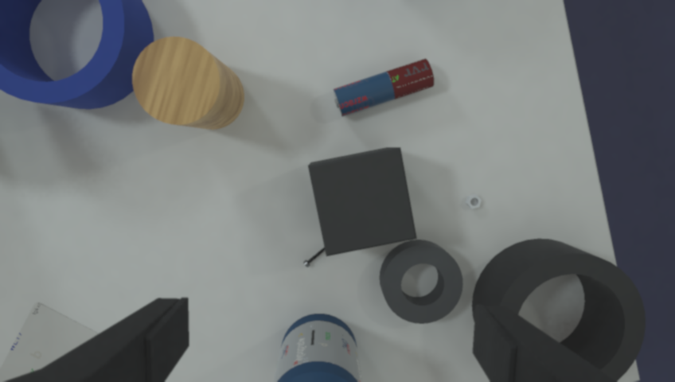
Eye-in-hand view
**how far away is the cylinder at 186,85 from the bolt at 313,258
[A] 157 mm
[B] 243 mm
[C] 589 mm
[D] 379 mm**
A

**Of the two, the bolt at 313,258 and the cube at 362,200, which is closest to the camera?
[A] the cube
[B] the bolt**
A

**How far does the nut at 476,204 sit from the cube at 362,200?
[A] 109 mm
[B] 67 mm**
A

**Estimate depth: the cylinder at 186,85.
[A] 988 mm
[B] 253 mm
[C] 500 mm**
B

**What is the depth value of the nut at 476,204?
[A] 340 mm
[B] 161 mm
[C] 715 mm**
A

**Tell me if pixel 481,197 is beyond 730 mm from the camera.
[A] Yes
[B] No**
B

**How far away from the viewer does the battery at 384,87 sit?
[A] 906 mm
[B] 531 mm
[C] 182 mm
[D] 311 mm**
D

